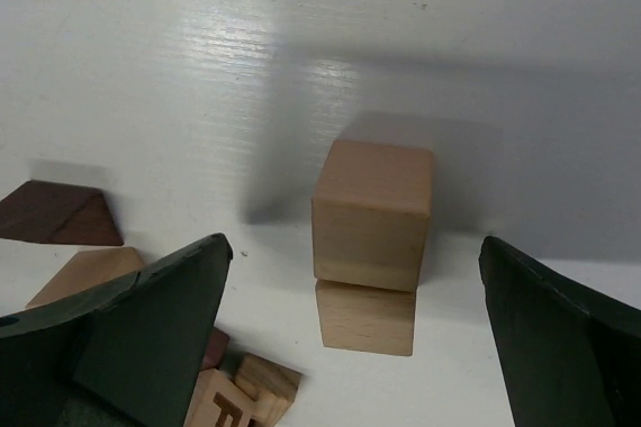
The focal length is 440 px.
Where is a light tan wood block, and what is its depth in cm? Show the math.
Location: (363, 318)
Opposite edges: (318, 312), (413, 325)
Apparent span = √((413 - 318)² + (325 - 312)²) = 96 px
True span ≈ 2.9 cm
Depth = focal length · true span / apparent span = 440 · 2.9 / 96 = 13.3 cm
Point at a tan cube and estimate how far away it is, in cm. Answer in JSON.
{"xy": [373, 191], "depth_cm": 11.4}
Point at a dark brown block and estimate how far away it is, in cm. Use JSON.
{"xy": [59, 214], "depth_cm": 14.9}
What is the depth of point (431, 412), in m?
0.218
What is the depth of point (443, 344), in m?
0.184
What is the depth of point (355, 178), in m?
0.118
